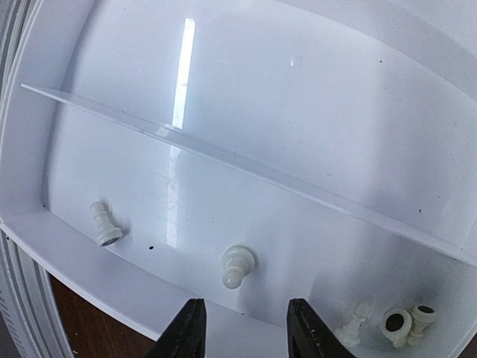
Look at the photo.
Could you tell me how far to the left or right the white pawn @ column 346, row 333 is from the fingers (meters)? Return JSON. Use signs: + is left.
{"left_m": -0.055}
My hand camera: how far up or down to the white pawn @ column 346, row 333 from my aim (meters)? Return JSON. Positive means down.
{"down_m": 0.034}
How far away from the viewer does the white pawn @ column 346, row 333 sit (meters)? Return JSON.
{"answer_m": 0.110}
